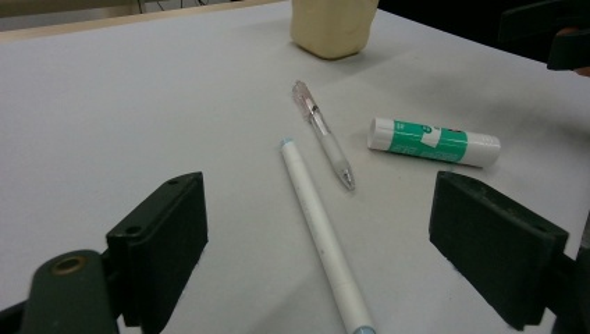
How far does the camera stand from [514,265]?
0.067 metres

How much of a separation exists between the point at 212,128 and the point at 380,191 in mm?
139

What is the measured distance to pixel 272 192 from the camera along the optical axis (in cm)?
19.8

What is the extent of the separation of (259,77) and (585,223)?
296mm

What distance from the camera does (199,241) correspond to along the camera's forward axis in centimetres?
9.0

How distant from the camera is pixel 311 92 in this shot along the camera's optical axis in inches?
12.08

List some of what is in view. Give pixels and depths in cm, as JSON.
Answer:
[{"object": "white pen", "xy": [320, 231], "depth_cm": 17.2}, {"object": "cream square cup", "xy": [331, 25], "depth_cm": 34.1}]

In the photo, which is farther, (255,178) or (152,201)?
(255,178)

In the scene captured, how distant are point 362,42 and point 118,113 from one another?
0.964 ft

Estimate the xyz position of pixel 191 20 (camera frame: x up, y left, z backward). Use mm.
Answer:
(209, 146, -429)

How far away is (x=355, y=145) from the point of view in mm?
247

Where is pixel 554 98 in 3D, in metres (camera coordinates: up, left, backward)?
(0.082, -0.314, -0.359)

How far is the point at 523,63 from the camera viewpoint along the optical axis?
1.424 ft

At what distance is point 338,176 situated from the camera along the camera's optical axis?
0.216m

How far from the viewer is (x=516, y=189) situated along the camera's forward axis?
22.9 centimetres

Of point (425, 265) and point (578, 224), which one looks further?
point (578, 224)

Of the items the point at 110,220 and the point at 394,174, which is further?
the point at 394,174

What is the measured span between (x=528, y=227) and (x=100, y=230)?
0.607ft
